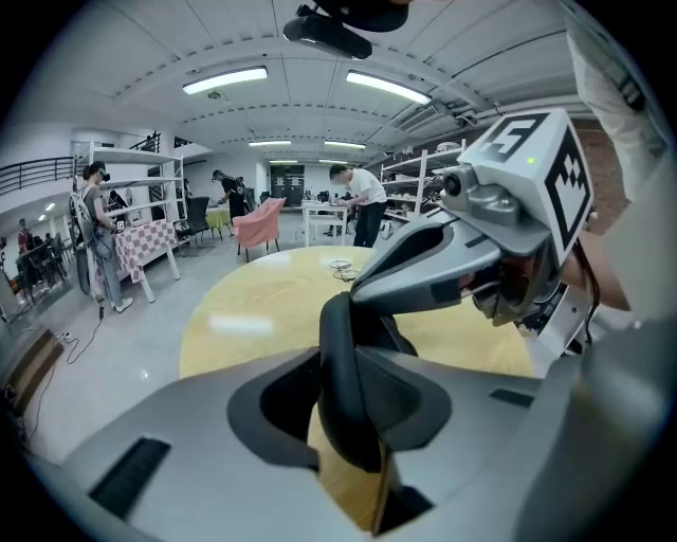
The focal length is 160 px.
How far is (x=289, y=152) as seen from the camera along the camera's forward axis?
4661mm

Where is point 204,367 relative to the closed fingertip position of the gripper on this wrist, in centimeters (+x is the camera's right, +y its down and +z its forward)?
(-15.9, 5.8, 2.4)

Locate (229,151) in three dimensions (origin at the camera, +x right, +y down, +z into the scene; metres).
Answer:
(-3.682, -4.037, 4.088)

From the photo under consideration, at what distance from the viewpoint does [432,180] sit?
7.935 ft

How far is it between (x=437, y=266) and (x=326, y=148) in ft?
20.155

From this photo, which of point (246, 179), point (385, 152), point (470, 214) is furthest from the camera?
point (246, 179)

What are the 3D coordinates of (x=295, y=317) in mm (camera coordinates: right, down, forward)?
(-63, 71, 232)

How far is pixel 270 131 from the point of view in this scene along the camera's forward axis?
3.633 meters

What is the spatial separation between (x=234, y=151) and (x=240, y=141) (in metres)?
0.439

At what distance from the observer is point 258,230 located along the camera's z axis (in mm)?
1952

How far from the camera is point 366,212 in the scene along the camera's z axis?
201.8 centimetres

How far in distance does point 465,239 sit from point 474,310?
0.899 feet

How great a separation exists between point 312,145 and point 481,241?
20.183 feet

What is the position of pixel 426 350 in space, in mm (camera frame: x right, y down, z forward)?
(121, 109, 186)

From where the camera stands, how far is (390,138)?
3788mm

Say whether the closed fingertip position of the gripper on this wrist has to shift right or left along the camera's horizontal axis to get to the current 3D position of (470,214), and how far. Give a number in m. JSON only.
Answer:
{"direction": "right", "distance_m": 0.091}

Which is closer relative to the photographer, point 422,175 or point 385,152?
point 422,175

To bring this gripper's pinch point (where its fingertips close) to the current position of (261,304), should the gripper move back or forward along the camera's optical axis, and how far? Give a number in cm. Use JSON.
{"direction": "forward", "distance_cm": 13.9}

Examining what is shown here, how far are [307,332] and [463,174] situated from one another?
237mm

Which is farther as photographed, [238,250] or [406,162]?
[406,162]

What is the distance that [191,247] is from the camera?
264.2cm

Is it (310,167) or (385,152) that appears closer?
(385,152)

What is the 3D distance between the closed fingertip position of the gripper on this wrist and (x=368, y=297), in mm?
37

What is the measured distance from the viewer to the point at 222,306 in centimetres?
23.0

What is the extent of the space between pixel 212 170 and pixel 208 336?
675.2cm

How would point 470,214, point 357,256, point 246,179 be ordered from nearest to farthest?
point 470,214, point 357,256, point 246,179

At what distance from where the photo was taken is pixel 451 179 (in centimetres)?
10.1
